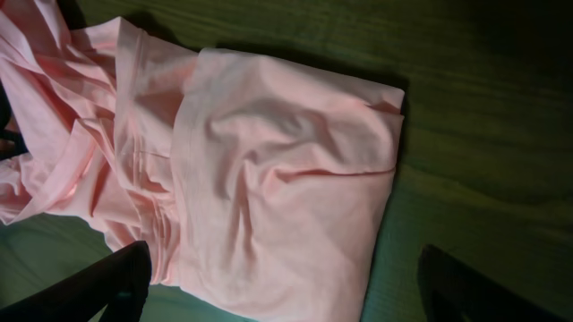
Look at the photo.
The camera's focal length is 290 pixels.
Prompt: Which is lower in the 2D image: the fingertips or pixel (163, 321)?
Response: Pixel (163, 321).

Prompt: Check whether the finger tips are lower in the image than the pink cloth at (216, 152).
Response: Yes.

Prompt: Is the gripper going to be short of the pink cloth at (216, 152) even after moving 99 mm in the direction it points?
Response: Yes.

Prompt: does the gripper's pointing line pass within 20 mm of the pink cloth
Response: No.

